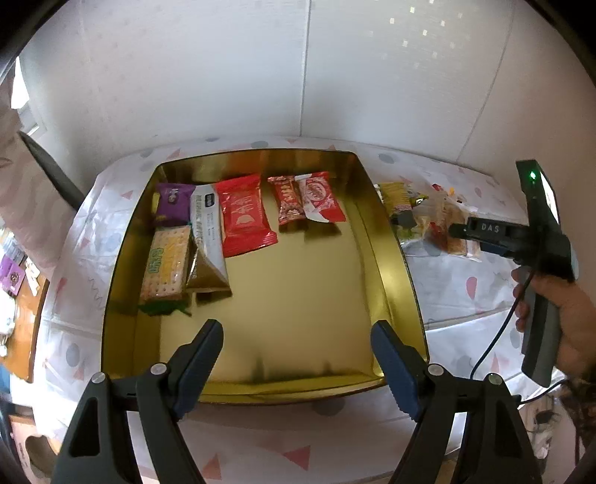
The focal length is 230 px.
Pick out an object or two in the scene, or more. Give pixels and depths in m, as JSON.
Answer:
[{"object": "large red packet", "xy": [244, 214], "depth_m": 0.253}, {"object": "white-and-gold packet", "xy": [207, 238], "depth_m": 0.235}, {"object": "purple packet", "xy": [172, 198], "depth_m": 0.242}, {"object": "gold tray", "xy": [391, 238], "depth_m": 0.212}, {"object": "cracker pack", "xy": [166, 265], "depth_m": 0.206}]

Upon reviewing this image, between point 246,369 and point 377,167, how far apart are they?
35.0 centimetres

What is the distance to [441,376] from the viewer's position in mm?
63

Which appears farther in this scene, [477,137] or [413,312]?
[477,137]

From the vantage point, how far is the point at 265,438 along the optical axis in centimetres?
15.0

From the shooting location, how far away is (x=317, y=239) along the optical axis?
26.0cm

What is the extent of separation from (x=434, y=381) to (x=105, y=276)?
330mm

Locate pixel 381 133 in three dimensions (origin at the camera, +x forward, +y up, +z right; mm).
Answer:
(379, 242, 165)

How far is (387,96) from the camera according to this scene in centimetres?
31.1

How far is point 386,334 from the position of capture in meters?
0.094

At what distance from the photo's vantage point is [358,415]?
16.4 cm

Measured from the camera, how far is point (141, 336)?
18.5 cm

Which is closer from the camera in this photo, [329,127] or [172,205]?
[172,205]

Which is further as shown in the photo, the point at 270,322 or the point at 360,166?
the point at 360,166

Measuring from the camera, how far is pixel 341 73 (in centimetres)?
27.9

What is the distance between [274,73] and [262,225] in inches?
10.34

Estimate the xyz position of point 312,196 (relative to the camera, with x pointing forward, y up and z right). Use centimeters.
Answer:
(27.3, 7.4, 1.9)

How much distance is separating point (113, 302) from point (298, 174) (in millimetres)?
274
